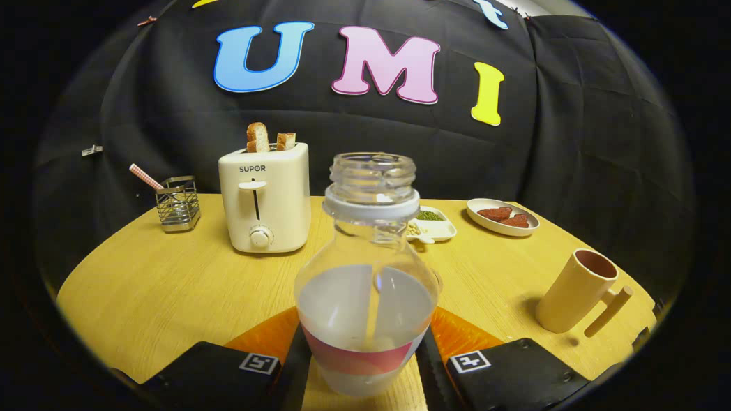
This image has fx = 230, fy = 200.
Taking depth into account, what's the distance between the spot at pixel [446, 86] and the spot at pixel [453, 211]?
around 50.0 centimetres

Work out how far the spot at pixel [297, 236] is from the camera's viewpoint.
around 33.0 centimetres

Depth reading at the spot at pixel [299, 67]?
around 53.1 centimetres

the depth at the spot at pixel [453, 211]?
around 57.3 centimetres

